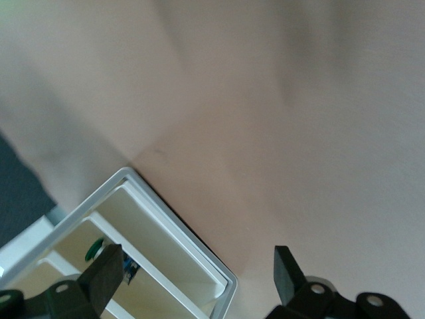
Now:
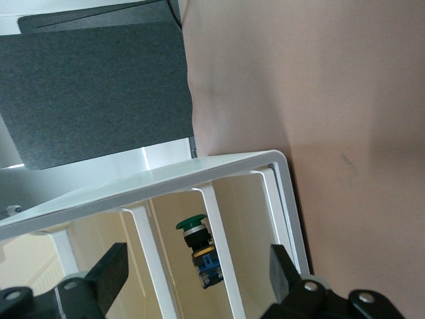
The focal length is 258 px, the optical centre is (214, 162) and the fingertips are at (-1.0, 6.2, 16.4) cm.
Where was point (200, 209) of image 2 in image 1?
[96, 236]
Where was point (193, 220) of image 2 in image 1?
[96, 246]
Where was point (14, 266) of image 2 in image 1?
out of view
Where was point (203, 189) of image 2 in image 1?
[90, 215]
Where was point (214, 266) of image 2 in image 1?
[128, 262]
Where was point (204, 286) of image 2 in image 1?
[128, 281]
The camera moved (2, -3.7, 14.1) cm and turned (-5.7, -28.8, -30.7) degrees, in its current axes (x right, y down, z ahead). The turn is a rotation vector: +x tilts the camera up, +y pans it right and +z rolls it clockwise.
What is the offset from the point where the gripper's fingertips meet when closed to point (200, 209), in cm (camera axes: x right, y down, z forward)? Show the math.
In image 1: (96, 236)
Lens distortion: small
Corrected for the turn = (96, 236) rotated by (5.7, 28.8, 30.7) degrees = (216, 173)
Disparity in y = 173 - 209 = -36 px
Pixels from centre = 173 - 162 = 11 px
Depth = (focal length * move down - pixels from centre * move ahead) / disparity = (258 * (-3.7) - 11 * 14.1) / (-36) = (-954.6 - 155.1) / (-36) = -1109.7 / (-36) = 30.8 cm
Right of the camera = (x - centre x) * depth / focal length = (200 - 214) * 30.8 / 258 = -1.7 cm
Down from the camera = (y - centre y) * depth / focal length = (209 - 162) * 30.8 / 258 = 5.6 cm
Offset = (right, down, depth) - fingertips = (-1.7, 5.6, 30.8) - (-1.0, 6.2, 16.4) = (-0.7, -0.6, 14.4) cm
If I closed now, would that point be between the fingertips? no
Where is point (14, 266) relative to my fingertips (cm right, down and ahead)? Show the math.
In image 1: out of view, so can't triangulate
Estimated depth ~ 22.2 cm
Right of the camera = (x - centre x) * depth / focal length = (14 - 214) * 22.2 / 258 = -17.2 cm
Down from the camera = (y - centre y) * depth / focal length = (266 - 162) * 22.2 / 258 = 8.9 cm
Offset = (right, down, depth) - fingertips = (-17.2, 8.9, 22.2) - (-1.0, 6.2, 16.4) = (-16.2, 2.7, 5.8) cm
If I closed now, would that point be between the fingertips? no
